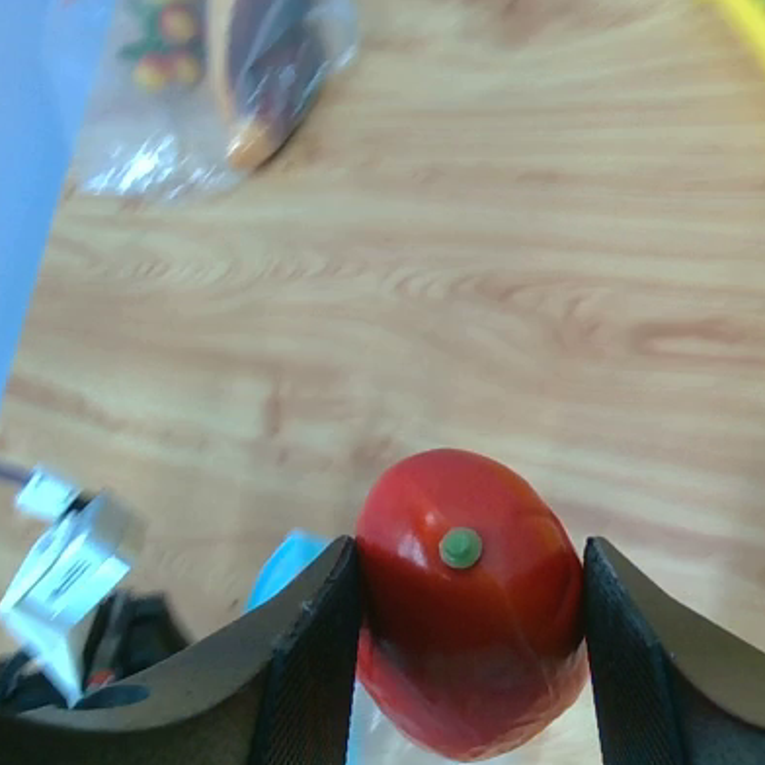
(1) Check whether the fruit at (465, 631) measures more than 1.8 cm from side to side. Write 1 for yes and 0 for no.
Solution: 1
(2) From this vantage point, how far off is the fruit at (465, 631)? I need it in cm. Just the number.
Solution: 12.8
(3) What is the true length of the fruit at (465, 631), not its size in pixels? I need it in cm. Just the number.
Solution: 5.8
